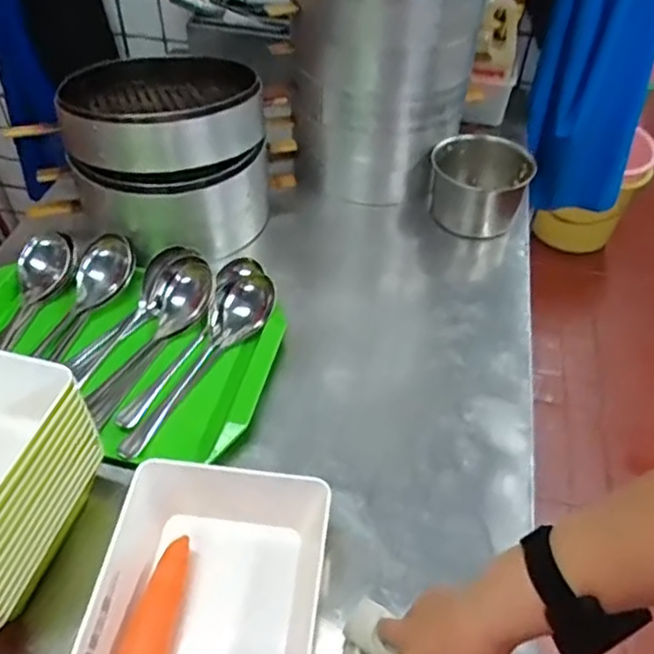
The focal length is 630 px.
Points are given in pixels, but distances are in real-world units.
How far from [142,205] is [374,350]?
1.188ft

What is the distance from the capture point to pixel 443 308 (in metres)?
0.874

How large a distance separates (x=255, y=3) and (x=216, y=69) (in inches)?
12.98

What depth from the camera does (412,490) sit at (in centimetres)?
70.5

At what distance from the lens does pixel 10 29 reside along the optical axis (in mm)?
1293

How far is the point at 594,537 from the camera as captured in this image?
396mm

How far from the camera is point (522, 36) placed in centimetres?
113.1

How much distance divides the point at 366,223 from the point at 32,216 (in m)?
0.515

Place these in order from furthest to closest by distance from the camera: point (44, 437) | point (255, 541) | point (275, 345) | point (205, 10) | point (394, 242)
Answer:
1. point (205, 10)
2. point (394, 242)
3. point (275, 345)
4. point (255, 541)
5. point (44, 437)

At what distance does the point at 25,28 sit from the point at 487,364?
1146 millimetres

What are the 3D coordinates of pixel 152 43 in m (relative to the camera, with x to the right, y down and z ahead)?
(-0.366, -0.595, 1.318)

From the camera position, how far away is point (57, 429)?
0.564 m

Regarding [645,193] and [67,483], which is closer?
[67,483]

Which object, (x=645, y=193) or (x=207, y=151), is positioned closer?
(x=207, y=151)

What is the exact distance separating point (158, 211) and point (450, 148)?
1.475 ft

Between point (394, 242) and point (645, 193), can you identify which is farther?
point (645, 193)

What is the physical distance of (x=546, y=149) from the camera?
130.1 cm

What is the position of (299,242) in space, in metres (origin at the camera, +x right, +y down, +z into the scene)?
(-0.045, -0.137, 1.018)

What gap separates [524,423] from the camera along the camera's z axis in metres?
0.769

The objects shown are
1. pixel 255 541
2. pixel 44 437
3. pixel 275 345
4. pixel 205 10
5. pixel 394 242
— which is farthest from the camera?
pixel 205 10

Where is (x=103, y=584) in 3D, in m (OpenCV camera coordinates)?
(-0.202, 0.232, 0.573)

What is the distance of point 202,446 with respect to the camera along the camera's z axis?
2.280 feet

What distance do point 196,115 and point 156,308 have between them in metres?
0.256
